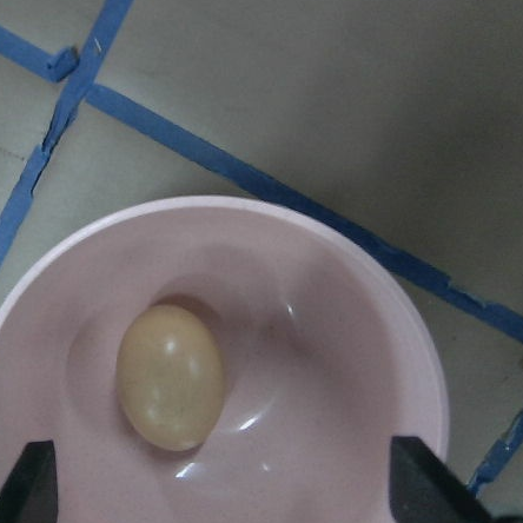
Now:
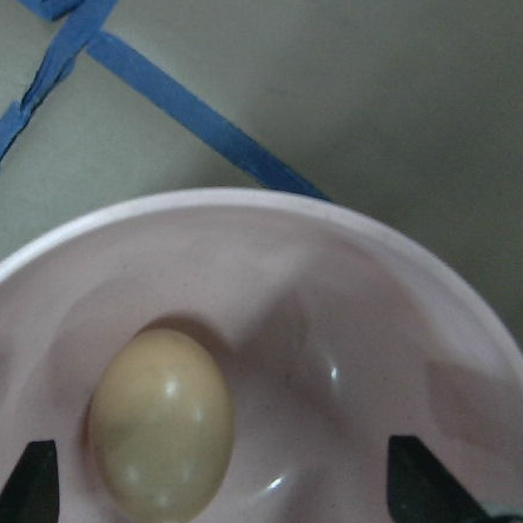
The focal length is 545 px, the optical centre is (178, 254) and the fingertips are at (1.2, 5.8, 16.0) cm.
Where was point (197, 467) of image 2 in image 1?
[197, 401]
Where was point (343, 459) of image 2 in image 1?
[315, 386]
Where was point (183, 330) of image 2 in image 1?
[179, 303]
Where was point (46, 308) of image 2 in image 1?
[76, 294]
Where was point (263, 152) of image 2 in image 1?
[229, 157]
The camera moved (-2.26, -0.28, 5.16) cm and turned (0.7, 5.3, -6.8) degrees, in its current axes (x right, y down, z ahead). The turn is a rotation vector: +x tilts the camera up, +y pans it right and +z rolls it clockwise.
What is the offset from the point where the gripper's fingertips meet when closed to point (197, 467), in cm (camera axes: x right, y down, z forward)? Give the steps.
Same point in image 1: (197, 401)
Lens distortion: small
With the camera's turn undone = (197, 401) rotated by (-0.7, -5.3, 6.8) degrees = (129, 407)
Shift in x = 129 - 197 = -68 px
Pixels from centre = 129 - 178 = -49 px
Depth = (focal length · move right - pixels from centre · move ahead) / shift = (545 · (-2.26) - (-49) · 5.16) / (-68) = (-1231.7 - (-252.84)) / (-68) = -978.86 / (-68) = 14.4 cm
Right of the camera = (x - centre x) · depth / focal length = (197 - 178) · 14.4 / 545 = 0.5 cm
Down from the camera = (y - centre y) · depth / focal length = (467 - 254) · 14.4 / 545 = 5.6 cm
Offset = (right, down, depth) - fingertips = (0.5, 5.6, 14.4) - (1.2, 5.8, 16.0) = (-0.7, -0.2, -1.6) cm
Between the fingers? yes
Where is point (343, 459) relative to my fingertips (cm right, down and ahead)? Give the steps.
Same point in image 1: (315, 386)
Lens distortion: small
With the camera's turn undone = (315, 386) rotated by (-0.7, -5.3, 6.8) degrees = (246, 403)
Shift in x = 246 - 343 = -97 px
Pixels from centre = 246 - 178 = 68 px
Depth = (focal length · move right - pixels from centre · move ahead) / shift = (545 · (-2.26) - 68 · 5.16) / (-97) = (-1231.7 - 350.88) / (-97) = -1582.58 / (-97) = 16.3 cm
Right of the camera = (x - centre x) · depth / focal length = (343 - 178) · 16.3 / 545 = 4.9 cm
Down from the camera = (y - centre y) · depth / focal length = (459 - 254) · 16.3 / 545 = 6.1 cm
Offset = (right, down, depth) - fingertips = (4.9, 6.1, 16.3) - (1.2, 5.8, 16.0) = (3.7, 0.3, 0.3) cm
Between the fingers? maybe
